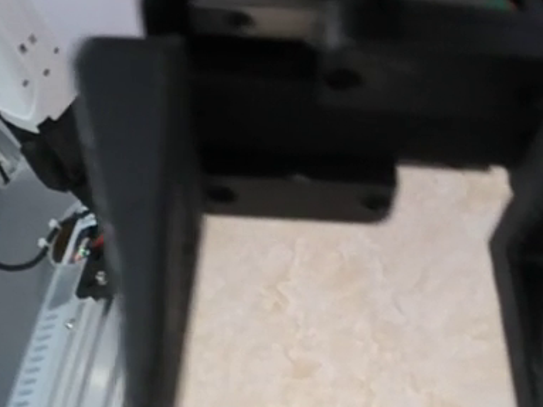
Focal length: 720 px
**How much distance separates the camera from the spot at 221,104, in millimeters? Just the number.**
164

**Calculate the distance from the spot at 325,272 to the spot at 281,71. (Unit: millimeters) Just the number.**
335

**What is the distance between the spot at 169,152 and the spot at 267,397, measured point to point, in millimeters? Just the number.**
333

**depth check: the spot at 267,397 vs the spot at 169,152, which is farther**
spot at 267,397

